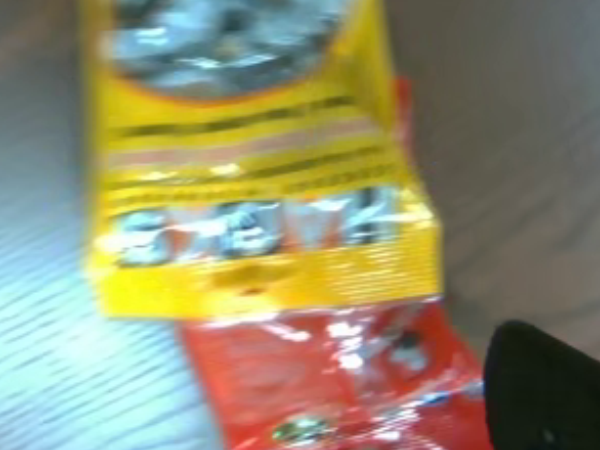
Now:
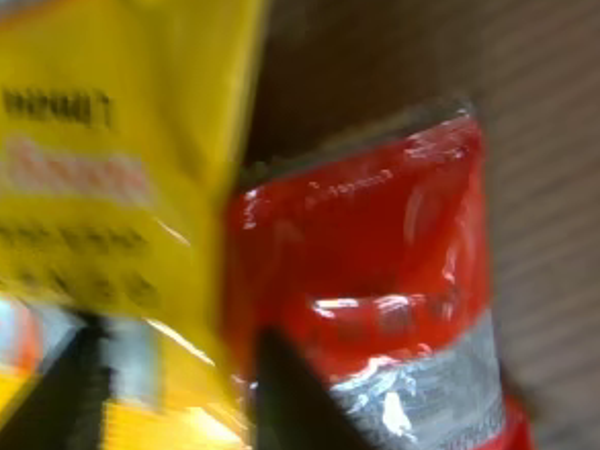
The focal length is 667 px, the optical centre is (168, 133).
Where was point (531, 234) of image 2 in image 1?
[418, 155]
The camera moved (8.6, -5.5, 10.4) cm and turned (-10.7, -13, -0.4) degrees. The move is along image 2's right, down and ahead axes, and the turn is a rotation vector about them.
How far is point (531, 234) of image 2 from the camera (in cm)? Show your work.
In image 1: (418, 155)
Lens distortion: small
Without the rotation = (418, 155) rotated by (10.7, 13, 0.4) degrees = (615, 27)
Shift in y = 27 − 234 = -207 px
Pixels from centre = 27 − 133 = -106 px
Depth = (focal length × move down − pixels from centre × move ahead) ÷ shift = (667 × (-5.5) − (-106) × 10.4) ÷ (-207) = (-3668.5 − (-1102.4)) ÷ (-207) = -2566.1 ÷ (-207) = 12.4 cm
